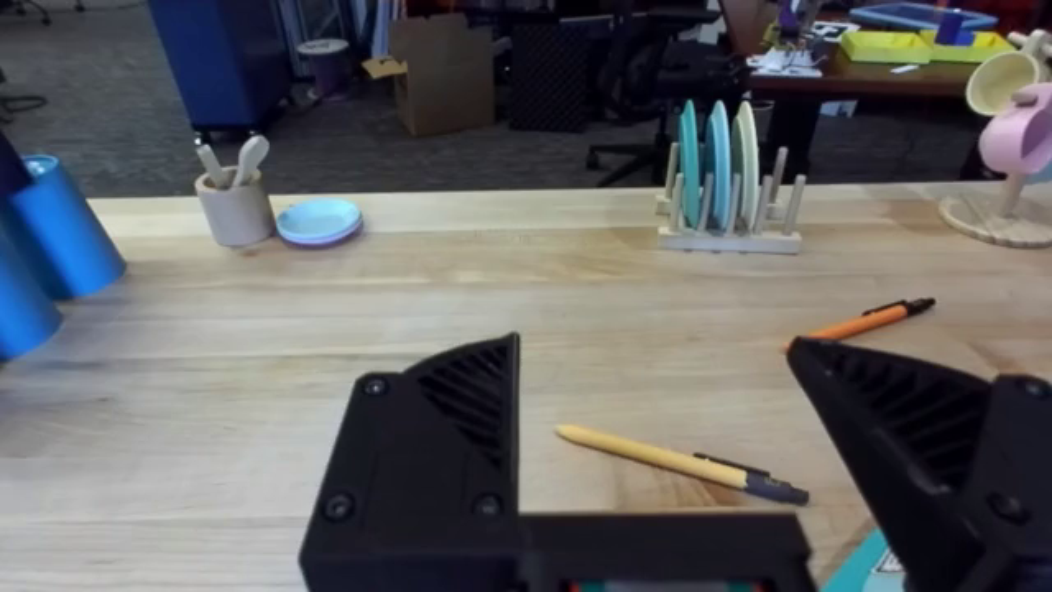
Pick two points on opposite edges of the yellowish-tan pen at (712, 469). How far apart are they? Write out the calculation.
Real span ≈ 14.5 cm
Edges: (560, 425), (808, 497)
Span in pixels = √((808 - 560)² + (497 - 425)²) = 258 px
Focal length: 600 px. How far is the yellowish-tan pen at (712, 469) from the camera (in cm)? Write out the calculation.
Distance = focal length × real span / span in pixels = 600 × 14.5 / 258 = 33.7 cm
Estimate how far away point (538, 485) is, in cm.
35.0
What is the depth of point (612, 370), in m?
0.427
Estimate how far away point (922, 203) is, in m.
0.625
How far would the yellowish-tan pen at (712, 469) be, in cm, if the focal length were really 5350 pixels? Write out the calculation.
Distance = focal length × real span / span in pixels = 5350 × 14.5 / 258 = 300.7 cm
